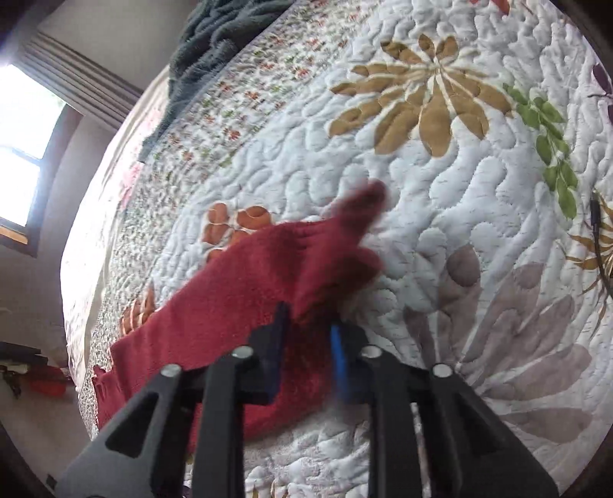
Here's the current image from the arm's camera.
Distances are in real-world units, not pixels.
Distance between pixel column 438, row 380 and pixel column 177, row 140 please
That's roughly 328 millimeters.
What's the camera's distance to pixel column 173, row 291?
It's roughly 181 millimeters from the lens.
Compare the depth of pixel column 177, row 140 and pixel column 348, row 421. Which is farther?
Pixel column 177, row 140.
How far back from the lens is pixel column 438, row 380?
Close to 59 millimeters.
Work out which of pixel column 329, row 152 and pixel column 481, row 165 is closer to the camera.
Pixel column 481, row 165, by the look of it.
Depth estimate for pixel column 141, row 134, please.
436 millimeters from the camera.
